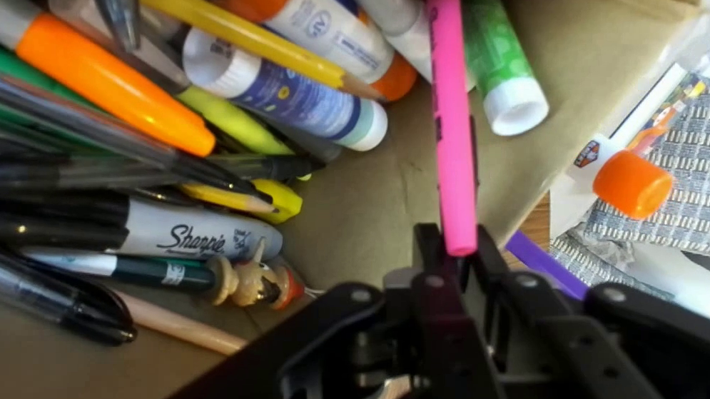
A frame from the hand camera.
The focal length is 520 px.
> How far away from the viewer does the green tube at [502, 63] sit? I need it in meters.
0.180 meters
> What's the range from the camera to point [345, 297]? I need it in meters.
0.118 meters
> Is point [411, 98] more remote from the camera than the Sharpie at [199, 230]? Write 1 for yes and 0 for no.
1
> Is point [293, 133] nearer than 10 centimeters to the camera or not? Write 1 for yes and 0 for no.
0
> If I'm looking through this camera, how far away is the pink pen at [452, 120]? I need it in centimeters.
16.4 centimeters
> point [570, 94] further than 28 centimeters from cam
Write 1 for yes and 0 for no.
0
